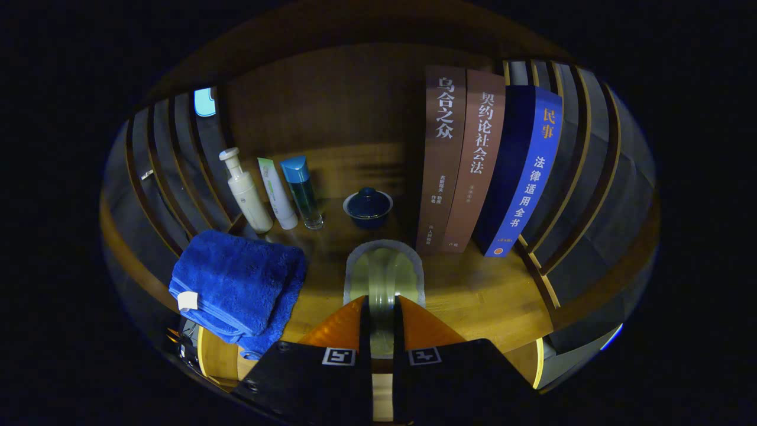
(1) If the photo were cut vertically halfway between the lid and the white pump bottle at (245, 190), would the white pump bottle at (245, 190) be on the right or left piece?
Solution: left
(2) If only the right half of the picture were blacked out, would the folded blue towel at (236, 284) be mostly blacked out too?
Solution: no
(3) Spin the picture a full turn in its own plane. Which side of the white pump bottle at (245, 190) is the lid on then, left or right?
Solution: right
